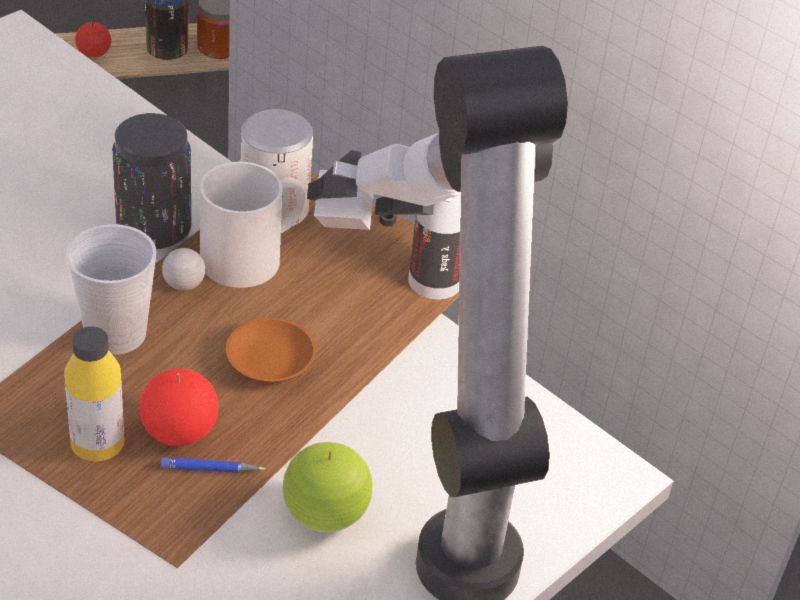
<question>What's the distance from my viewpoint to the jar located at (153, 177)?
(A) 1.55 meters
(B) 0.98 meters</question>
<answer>A</answer>
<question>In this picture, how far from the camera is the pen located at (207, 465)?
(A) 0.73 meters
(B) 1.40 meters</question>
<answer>B</answer>
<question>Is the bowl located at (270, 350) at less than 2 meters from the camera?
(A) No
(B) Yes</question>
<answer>B</answer>
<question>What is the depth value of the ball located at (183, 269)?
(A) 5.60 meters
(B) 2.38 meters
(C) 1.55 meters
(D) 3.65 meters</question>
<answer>C</answer>
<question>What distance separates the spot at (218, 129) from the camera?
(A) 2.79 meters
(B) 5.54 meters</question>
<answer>A</answer>
